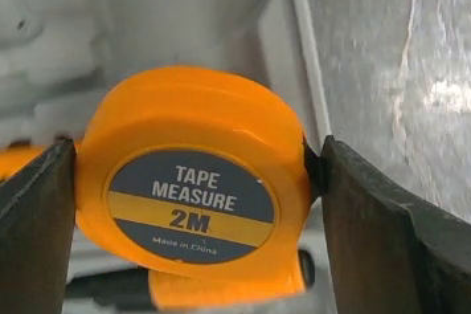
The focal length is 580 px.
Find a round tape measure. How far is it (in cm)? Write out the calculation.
Location: (195, 199)
Edges: (78, 161), (309, 183)
Size in pixels = √((309 − 78)² + (183 − 161)²) = 232 px
Actual size ≈ 5.4 cm
Depth = focal length × actual size ÷ size in pixels = 580 × 5.4 ÷ 232 = 13.5 cm
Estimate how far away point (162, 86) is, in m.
0.134
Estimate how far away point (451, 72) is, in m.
0.181
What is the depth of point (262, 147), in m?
0.128
